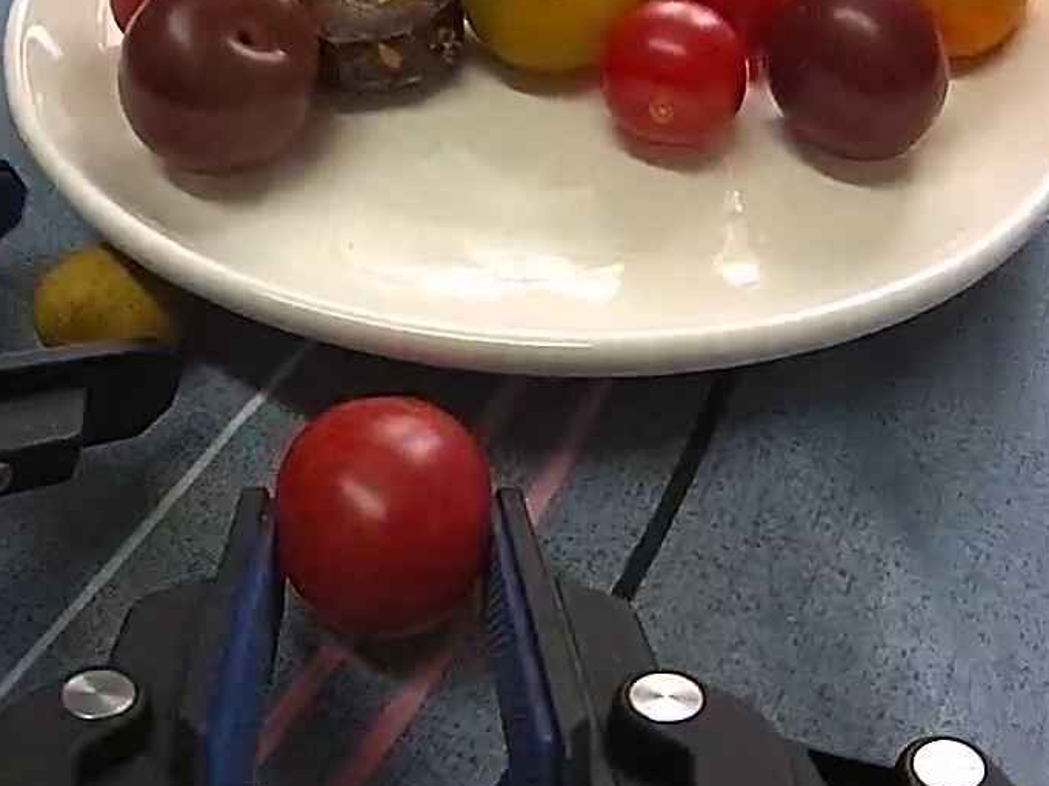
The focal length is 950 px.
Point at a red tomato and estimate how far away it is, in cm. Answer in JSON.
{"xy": [382, 511], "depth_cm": 11.1}
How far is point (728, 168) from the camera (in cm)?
18.1
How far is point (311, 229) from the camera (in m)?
0.184
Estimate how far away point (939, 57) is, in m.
0.156
